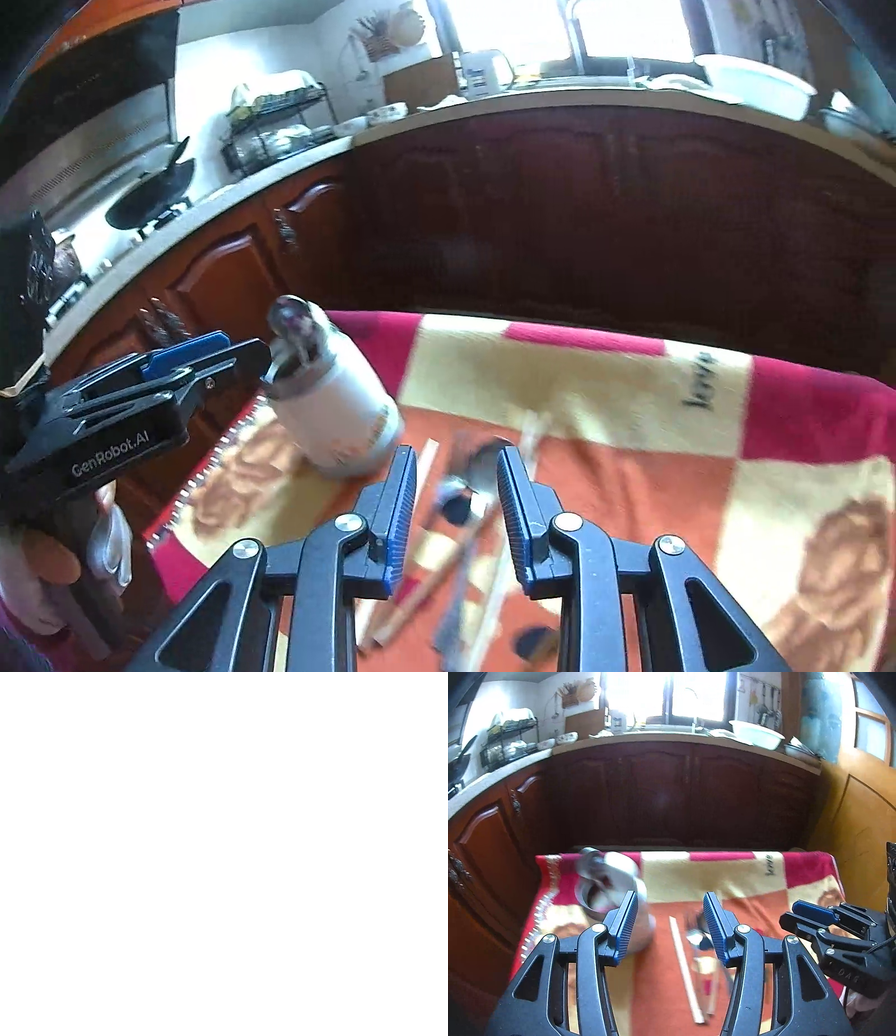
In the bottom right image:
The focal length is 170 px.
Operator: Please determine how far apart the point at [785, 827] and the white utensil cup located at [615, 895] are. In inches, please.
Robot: 50.5 inches
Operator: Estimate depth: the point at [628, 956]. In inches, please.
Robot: 9.7 inches
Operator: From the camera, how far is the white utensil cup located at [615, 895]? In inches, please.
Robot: 9.1 inches
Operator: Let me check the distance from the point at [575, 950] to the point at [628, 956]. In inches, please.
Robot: 8.6 inches
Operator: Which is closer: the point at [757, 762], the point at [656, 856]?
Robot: The point at [656, 856]
